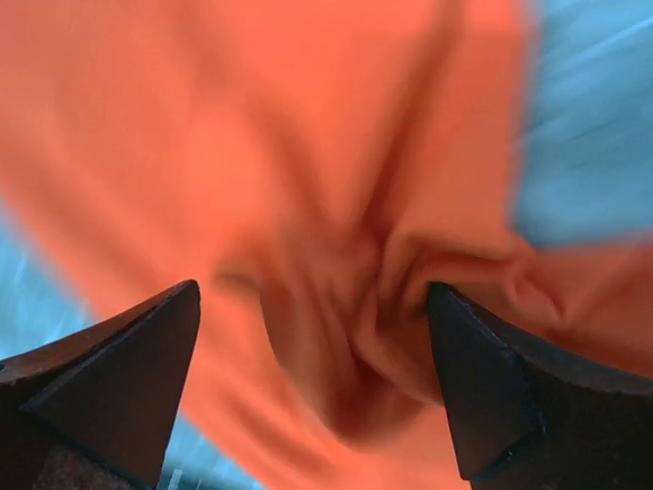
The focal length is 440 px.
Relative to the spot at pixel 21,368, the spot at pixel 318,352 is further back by 8 cm.
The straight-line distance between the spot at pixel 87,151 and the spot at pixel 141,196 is 3 cm.
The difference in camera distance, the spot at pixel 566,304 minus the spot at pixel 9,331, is -10 cm.
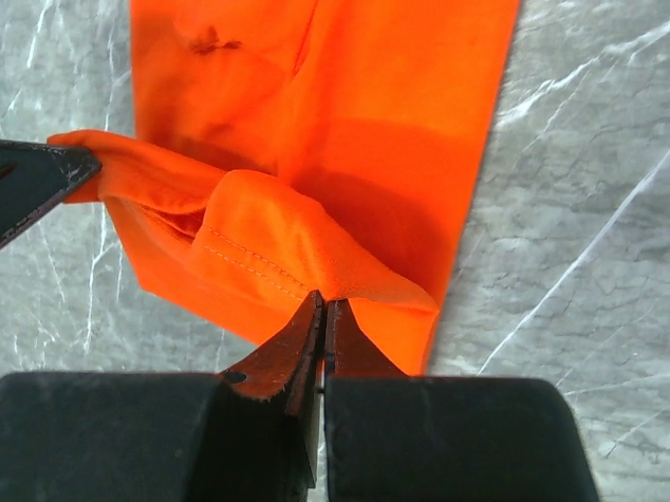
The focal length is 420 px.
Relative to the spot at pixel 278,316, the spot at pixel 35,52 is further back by 4 cm.
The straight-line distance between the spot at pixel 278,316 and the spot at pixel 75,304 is 23 cm.
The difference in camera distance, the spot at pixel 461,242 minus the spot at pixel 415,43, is 3 cm.
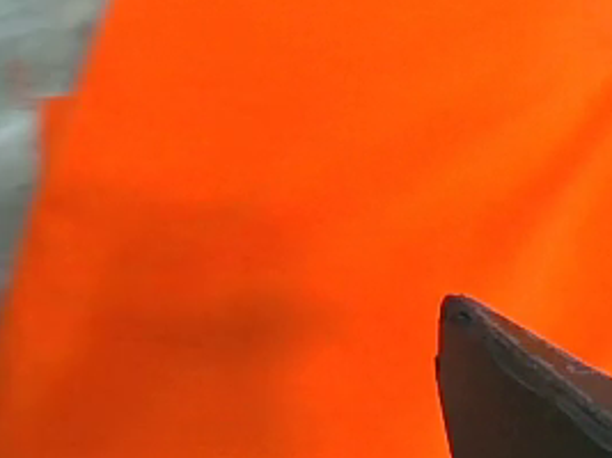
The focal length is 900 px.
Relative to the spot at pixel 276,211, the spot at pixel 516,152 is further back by 4 cm.
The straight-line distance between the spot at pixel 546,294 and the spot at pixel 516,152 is 5 cm.
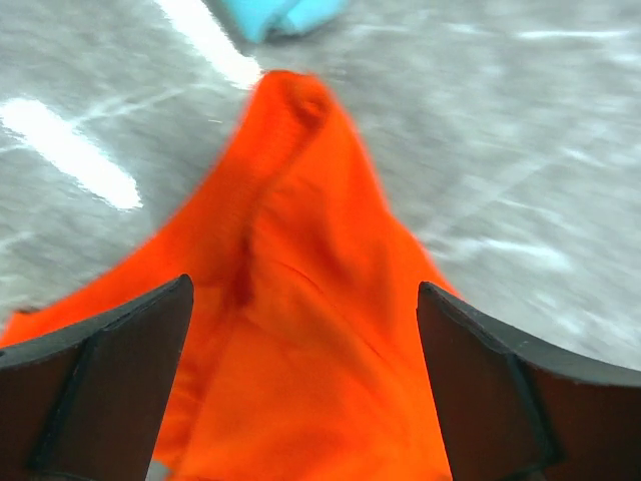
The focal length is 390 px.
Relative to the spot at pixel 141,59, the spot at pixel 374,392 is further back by 8 cm.
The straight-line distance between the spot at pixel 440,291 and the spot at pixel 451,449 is 5 cm.
